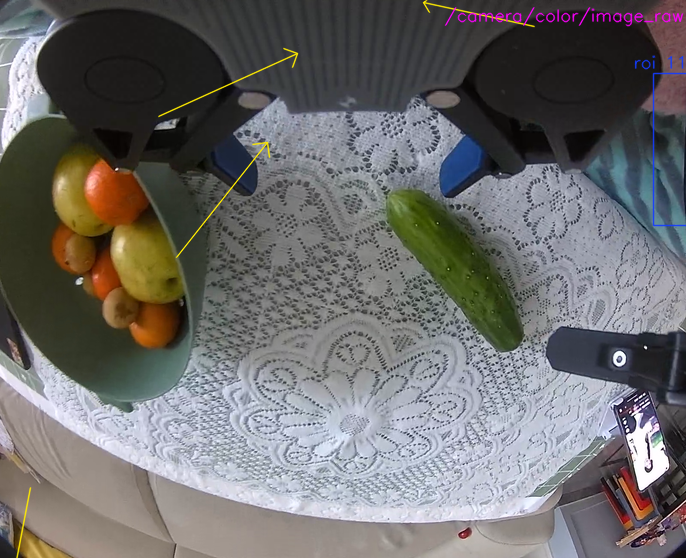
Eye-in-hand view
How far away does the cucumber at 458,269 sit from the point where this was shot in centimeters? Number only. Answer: 18.9
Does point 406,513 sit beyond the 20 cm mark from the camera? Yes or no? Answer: yes
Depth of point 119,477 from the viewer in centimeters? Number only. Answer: 42.0
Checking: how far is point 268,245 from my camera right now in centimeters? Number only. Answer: 22.0
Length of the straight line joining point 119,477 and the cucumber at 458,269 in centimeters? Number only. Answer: 71.5
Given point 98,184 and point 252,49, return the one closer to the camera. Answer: point 252,49
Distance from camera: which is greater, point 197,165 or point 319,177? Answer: point 319,177
